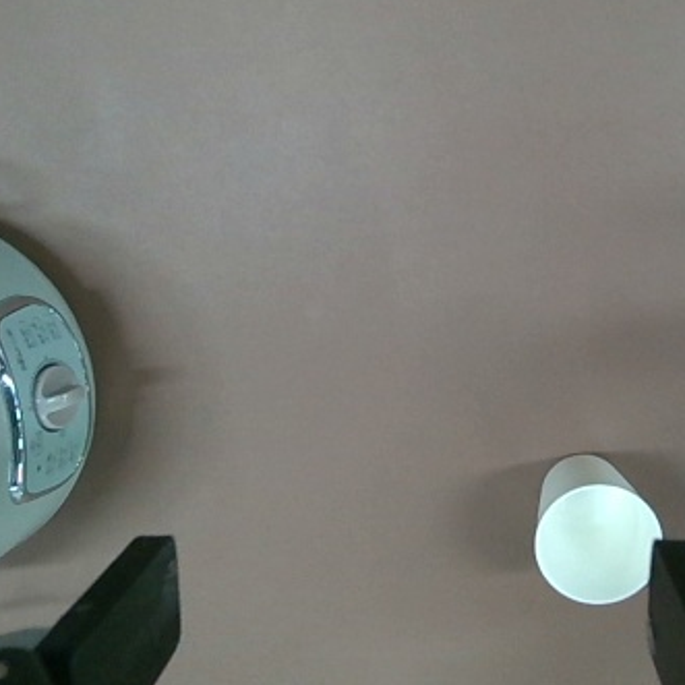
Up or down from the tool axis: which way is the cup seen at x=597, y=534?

Down

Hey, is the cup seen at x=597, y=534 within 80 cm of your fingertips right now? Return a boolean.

True

